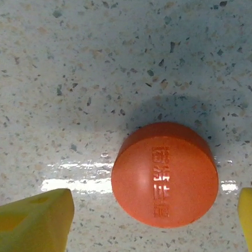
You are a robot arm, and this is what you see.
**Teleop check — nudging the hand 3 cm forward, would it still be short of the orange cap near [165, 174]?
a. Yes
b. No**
b. No

